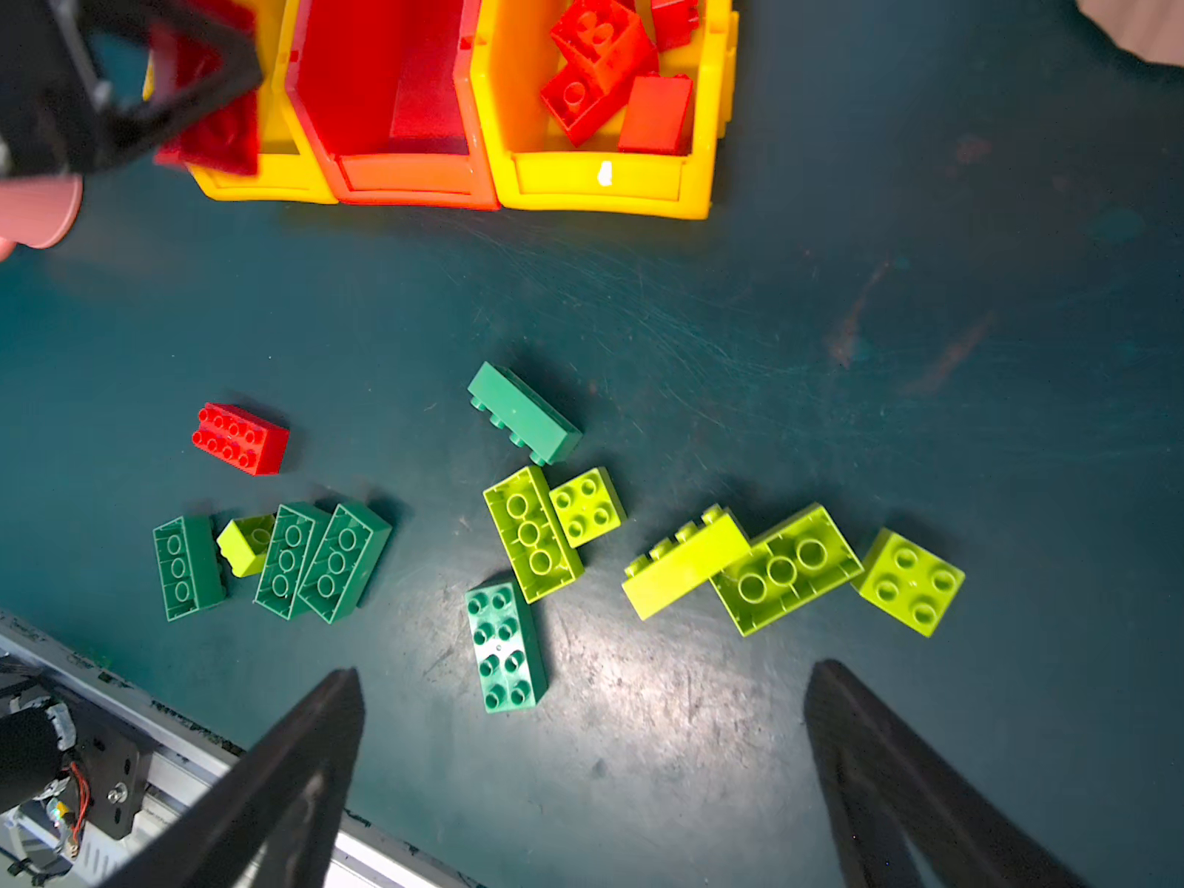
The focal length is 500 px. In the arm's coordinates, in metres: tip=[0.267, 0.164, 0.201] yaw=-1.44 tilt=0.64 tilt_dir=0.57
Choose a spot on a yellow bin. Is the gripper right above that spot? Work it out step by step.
Yellow bin: pixel (548, 174)
Spot straight below the gripper: (673, 577)
Offset right in the picture ~ -0.061 m
Offset up in the picture ~ 0.199 m
Picture right, in the arm's axes = (cos(yaw), sin(yaw)) = (cos(-1.44), sin(-1.44)) = (0.130, -0.991)
Picture up, in the arm's axes = (-sin(yaw), cos(yaw)) = (0.991, 0.130)
Move = offset right * picture right + offset up * picture up = -0.061 * (0.130, -0.991) + 0.199 * (0.991, 0.130) = (0.189, 0.086) m
Goal = tip + move = (0.267, 0.164) + (0.189, 0.086) = (0.456, 0.250) m
Length of the move = sqrt(0.189**2 + 0.086**2) = 0.208 m
Lined up (within 0.02 m)? 0.208 >= 0.02, so no
